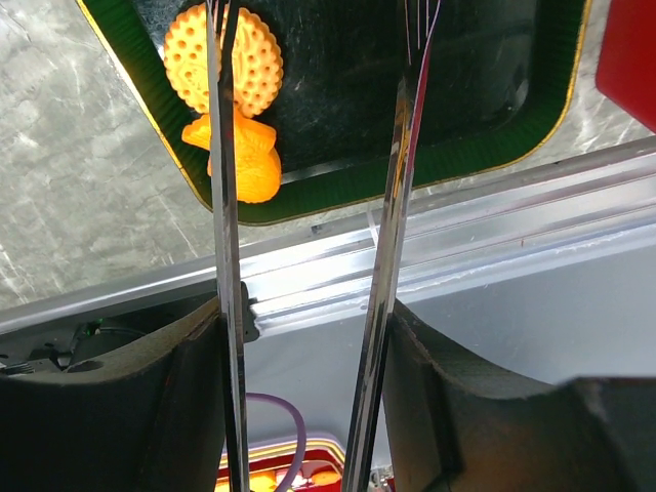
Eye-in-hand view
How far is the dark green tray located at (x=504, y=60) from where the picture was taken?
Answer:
186 millimeters
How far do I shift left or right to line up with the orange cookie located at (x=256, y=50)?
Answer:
left by 23 millimeters
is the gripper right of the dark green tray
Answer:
no
